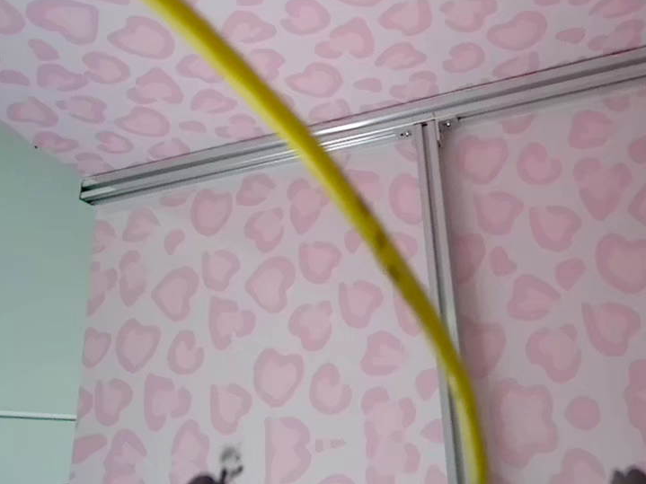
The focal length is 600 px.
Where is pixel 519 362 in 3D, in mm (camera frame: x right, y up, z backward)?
(237, -132, -709)

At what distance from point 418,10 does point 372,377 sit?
16.69 inches

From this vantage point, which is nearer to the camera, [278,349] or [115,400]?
[278,349]

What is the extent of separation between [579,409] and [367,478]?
25.9 cm

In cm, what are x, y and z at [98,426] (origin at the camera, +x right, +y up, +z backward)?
(-30.1, -23.3, -92.8)

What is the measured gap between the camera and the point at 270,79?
78.1 centimetres

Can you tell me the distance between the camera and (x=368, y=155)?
33.78 inches

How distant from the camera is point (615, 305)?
0.68 metres

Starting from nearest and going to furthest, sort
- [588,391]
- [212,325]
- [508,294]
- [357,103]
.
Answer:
[588,391]
[508,294]
[357,103]
[212,325]

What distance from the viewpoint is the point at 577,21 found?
2.162 feet

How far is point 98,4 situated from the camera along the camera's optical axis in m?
0.67

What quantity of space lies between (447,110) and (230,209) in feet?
1.17

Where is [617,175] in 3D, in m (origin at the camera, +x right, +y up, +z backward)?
(0.372, 0.077, -0.710)

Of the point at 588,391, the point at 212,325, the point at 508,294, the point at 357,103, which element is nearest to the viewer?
the point at 588,391

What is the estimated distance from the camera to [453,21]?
26.23 inches

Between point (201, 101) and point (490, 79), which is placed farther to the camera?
point (201, 101)

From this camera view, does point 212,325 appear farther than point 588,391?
Yes

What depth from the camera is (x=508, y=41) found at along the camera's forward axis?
69.9 centimetres

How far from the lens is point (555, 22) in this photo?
660mm

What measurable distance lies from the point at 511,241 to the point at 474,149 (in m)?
0.13

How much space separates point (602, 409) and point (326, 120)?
0.50 meters

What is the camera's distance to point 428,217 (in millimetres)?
762

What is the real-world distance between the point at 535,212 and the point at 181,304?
517 mm
